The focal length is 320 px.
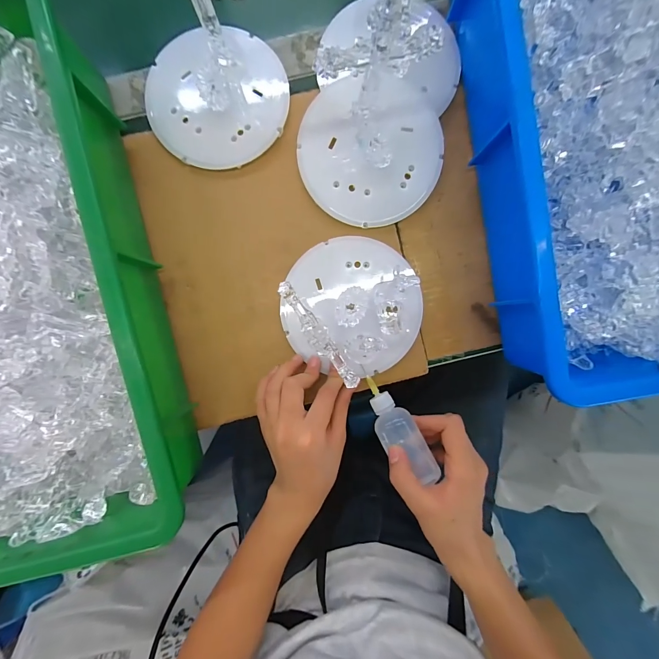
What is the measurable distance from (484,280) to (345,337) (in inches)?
5.72

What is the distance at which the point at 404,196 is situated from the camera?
30.1 cm

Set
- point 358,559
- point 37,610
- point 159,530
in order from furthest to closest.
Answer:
point 37,610 > point 358,559 > point 159,530

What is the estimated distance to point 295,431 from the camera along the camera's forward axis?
0.847 feet

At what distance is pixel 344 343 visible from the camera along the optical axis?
0.303 metres

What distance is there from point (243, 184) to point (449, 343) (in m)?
0.247

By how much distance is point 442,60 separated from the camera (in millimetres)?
297

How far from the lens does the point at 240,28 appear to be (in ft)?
0.992

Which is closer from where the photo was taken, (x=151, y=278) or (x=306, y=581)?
(x=151, y=278)

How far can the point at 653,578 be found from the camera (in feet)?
2.987

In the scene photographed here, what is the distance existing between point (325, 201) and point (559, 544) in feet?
4.358

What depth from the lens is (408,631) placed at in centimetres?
30.7

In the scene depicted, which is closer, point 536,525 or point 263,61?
point 263,61

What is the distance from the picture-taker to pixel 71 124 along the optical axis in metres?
0.219

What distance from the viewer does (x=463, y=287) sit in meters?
0.313

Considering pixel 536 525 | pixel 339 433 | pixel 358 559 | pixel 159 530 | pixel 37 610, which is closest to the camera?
pixel 159 530

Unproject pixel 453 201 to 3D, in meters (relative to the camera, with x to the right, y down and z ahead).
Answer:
(0.119, -0.122, 0.311)

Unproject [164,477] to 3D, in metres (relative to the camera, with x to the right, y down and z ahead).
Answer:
(-0.115, 0.103, 0.225)

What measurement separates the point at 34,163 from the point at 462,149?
0.352 meters

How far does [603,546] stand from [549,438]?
1.639 ft

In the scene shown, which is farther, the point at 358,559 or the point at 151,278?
the point at 358,559

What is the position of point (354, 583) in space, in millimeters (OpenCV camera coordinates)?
(26, 268, 343)

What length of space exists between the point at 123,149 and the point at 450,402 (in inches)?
18.68
